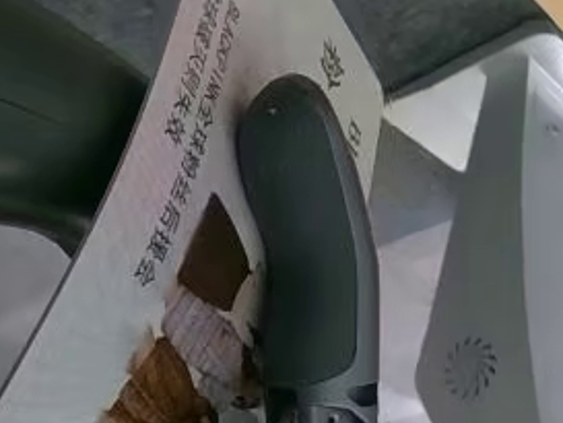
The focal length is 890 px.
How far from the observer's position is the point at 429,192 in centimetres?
172.3

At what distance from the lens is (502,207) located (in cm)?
127.3

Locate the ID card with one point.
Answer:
[186, 205]

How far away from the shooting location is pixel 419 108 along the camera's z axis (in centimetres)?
145.4

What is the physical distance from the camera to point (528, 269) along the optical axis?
1.212 metres

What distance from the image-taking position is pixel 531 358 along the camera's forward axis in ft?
3.699
